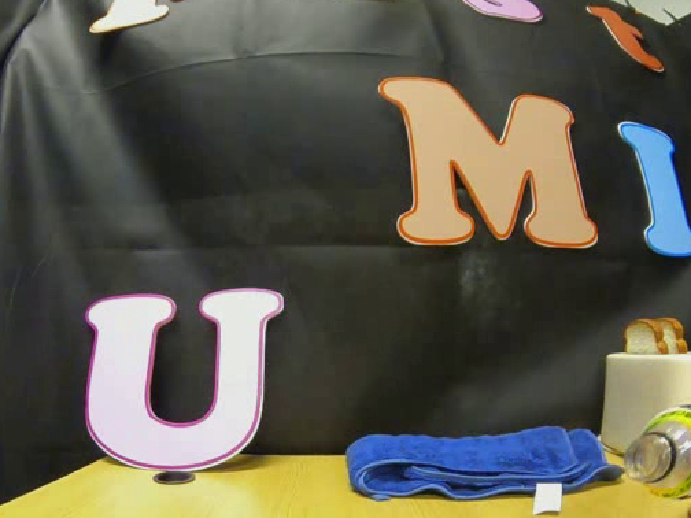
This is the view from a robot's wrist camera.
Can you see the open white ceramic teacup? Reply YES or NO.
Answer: NO
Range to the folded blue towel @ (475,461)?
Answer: 46.9 cm
